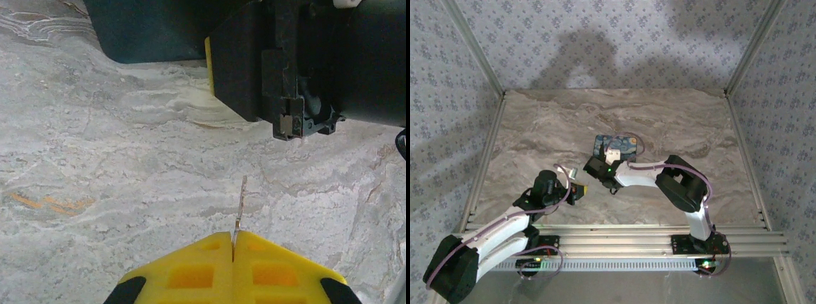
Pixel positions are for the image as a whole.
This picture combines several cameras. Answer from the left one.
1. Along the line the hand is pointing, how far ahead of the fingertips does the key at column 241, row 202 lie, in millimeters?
73 mm
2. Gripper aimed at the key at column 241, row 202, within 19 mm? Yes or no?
no
